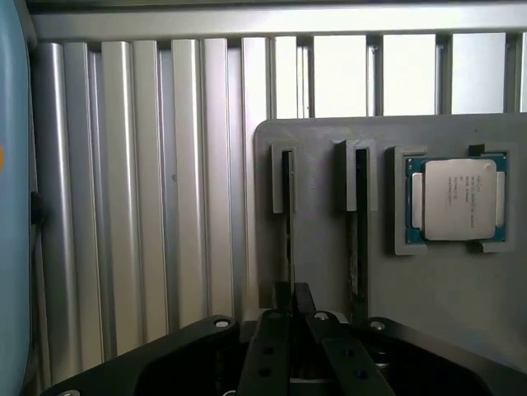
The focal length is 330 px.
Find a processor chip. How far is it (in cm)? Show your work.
Location: (459, 186)
Edge pixels: (459, 240), (460, 158)
Apparent size = sqrt((460 - 459)^2 + (240 - 158)^2) = 82 px
Actual size: about 4.2 cm
Depth = focal length * actual size / apparent size = 330 * 4.2 / 82 = 16.9 cm
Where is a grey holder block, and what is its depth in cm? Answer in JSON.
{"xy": [403, 249], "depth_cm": 17.1}
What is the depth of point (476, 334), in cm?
18.4
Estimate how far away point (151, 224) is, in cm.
19.2
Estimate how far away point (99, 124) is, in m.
0.190
